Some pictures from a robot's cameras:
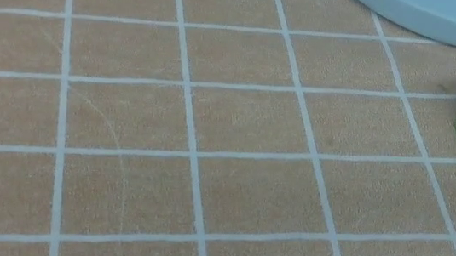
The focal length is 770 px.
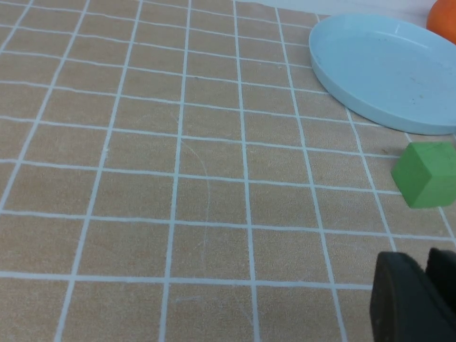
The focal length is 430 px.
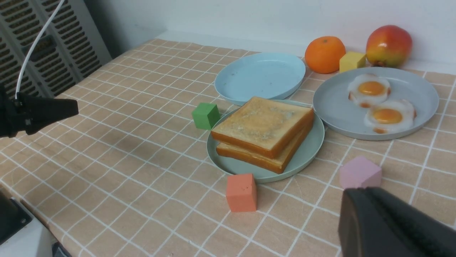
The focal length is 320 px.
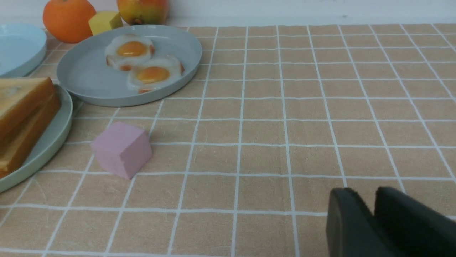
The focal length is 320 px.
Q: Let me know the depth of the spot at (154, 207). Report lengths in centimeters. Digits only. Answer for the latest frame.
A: 27
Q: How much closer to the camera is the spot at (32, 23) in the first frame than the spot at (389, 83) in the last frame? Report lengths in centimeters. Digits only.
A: 7
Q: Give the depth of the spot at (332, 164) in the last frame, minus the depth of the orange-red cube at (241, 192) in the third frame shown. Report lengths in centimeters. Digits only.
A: -11
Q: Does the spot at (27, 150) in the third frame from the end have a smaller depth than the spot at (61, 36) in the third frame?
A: Yes.
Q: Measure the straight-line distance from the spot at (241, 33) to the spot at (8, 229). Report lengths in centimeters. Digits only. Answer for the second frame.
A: 28
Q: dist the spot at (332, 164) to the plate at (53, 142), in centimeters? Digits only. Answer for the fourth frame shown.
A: 26
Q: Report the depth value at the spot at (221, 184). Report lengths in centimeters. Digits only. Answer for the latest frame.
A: 29
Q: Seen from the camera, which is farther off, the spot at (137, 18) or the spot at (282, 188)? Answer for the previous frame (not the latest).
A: spot at (137, 18)
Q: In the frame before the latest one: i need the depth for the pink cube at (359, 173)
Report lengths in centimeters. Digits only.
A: 39
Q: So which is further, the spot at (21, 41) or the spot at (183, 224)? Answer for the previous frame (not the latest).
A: spot at (21, 41)
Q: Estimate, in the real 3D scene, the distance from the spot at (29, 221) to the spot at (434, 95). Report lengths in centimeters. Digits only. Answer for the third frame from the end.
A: 36
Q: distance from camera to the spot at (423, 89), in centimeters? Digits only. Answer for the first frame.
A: 33
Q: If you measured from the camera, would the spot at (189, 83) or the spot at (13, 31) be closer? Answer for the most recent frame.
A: spot at (189, 83)
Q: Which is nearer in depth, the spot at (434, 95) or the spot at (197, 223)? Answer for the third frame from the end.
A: spot at (197, 223)
